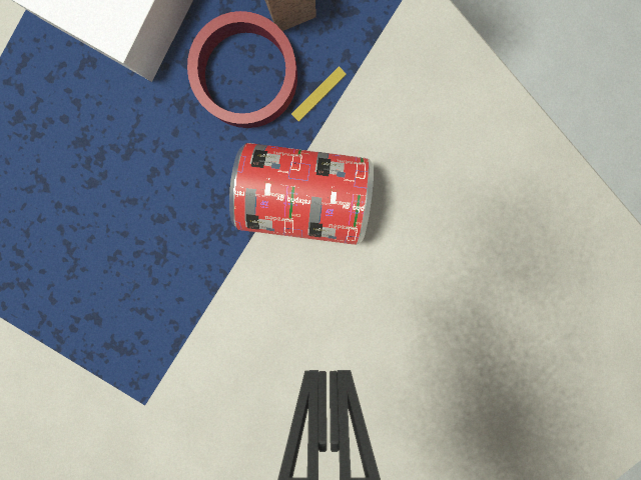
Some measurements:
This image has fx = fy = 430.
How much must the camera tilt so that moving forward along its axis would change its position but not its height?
Approximately 84°.

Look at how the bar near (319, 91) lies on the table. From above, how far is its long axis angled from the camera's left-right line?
Approximately 44°.

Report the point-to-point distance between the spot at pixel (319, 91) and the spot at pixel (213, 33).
Approximately 103 millimeters.

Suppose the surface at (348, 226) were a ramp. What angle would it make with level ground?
Approximately 34°.

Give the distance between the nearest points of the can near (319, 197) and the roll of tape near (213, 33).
Approximately 20 millimeters.

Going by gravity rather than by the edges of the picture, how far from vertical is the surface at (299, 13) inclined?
Approximately 0°.

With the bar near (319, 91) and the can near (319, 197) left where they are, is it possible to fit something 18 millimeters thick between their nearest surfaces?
Yes.

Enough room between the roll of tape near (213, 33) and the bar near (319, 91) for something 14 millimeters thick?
No.

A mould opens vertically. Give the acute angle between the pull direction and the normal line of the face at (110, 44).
Approximately 0°.

